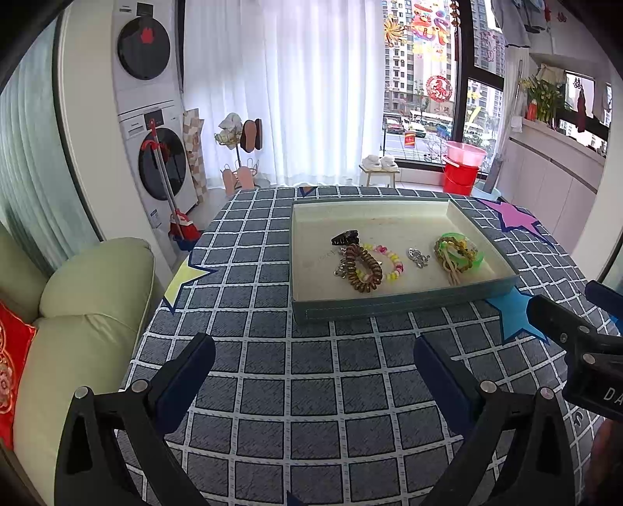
Operator: What distance separates the surface at <315, 326> from the camera? Give it in inches.
Robot: around 9 inches
Operator: Compute the depth of the surface at <384, 233> in camera coordinates. Give it in inches.
Robot: around 14 inches
Operator: Next, the distance between the surface at <150, 236> and the surface at <315, 326>. Give it in inches.
Robot: around 40 inches
